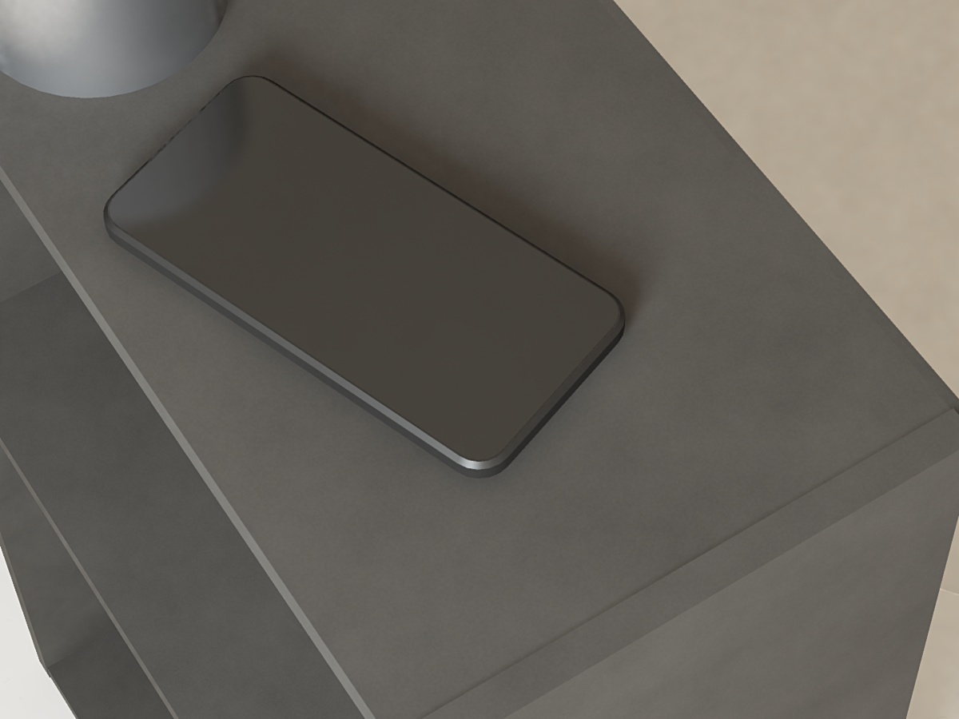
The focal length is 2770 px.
Q: what depth is the phone at pixel x=367, y=274 at
Reply in plain English.
A: The depth of the phone at pixel x=367, y=274 is 79.4cm.
Q: For the point at x=523, y=87 and the point at x=840, y=58, which is farther from the camera? Reply in plain English.
A: Between the point at x=523, y=87 and the point at x=840, y=58, the greater distance from the camera belongs to the point at x=840, y=58.
Q: From the camera, how far is the point at x=264, y=73? Reply in plain English.
A: The depth at the point at x=264, y=73 is 84.5cm.
Q: So how far away from us is the point at x=800, y=662 in this picture? Reply in plain English.
A: The depth at the point at x=800, y=662 is 82.4cm.
Q: The point at x=907, y=31 is how far from the camera? Reply in plain English.
A: The estimated depth of the point at x=907, y=31 from the camera is 285.8cm.
Q: Seen from the camera, which is farther off, the point at x=58, y=629 or the point at x=716, y=76? Reply in plain English.
A: Between the point at x=58, y=629 and the point at x=716, y=76, the greater distance from the camera belongs to the point at x=716, y=76.
Q: How far is the point at x=716, y=76 away from the phone at pixel x=367, y=274? Reply in plain English.
A: In the real scene, the point at x=716, y=76 and the phone at pixel x=367, y=274 are separated by 207.3cm, point to point.
